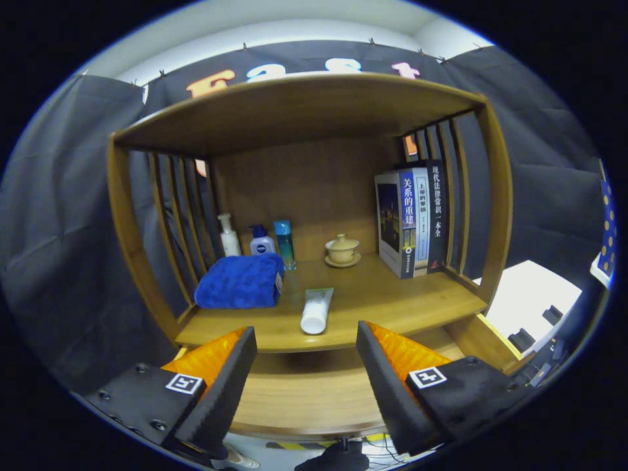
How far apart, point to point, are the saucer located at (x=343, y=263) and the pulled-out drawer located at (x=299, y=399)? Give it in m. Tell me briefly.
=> Approximately 0.377 metres.
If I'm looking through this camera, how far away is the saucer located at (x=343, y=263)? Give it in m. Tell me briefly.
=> Its depth is about 0.536 metres.
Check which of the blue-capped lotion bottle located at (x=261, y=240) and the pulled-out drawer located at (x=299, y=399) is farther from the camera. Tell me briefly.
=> The blue-capped lotion bottle is farther.
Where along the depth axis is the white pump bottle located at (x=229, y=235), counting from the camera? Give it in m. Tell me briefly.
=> About 0.551 metres.
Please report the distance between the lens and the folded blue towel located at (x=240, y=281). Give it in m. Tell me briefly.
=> About 0.401 metres.
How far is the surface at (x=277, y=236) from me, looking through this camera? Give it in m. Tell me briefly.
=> 0.548 metres or so.
